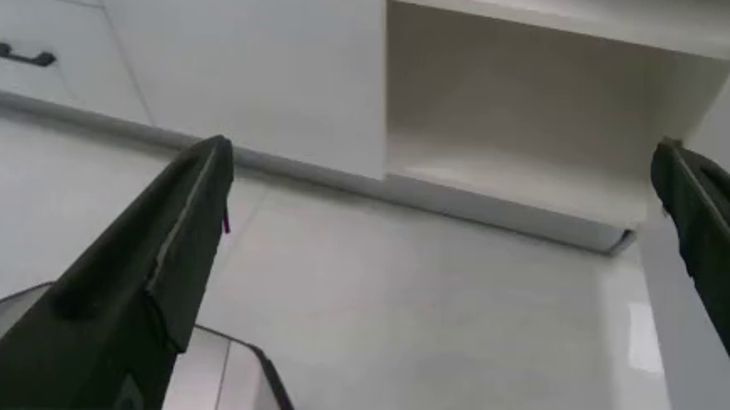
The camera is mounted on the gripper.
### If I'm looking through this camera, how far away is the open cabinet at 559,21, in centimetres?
The camera is 56.6 centimetres from the open cabinet at 559,21.

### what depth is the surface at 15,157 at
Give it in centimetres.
The surface at 15,157 sits about 104.0 centimetres away.

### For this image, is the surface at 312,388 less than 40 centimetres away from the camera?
no

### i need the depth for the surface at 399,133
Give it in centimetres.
It's 86.3 centimetres away.

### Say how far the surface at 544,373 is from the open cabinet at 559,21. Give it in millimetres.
It comes to 466 millimetres.

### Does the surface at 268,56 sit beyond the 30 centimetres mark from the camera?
yes

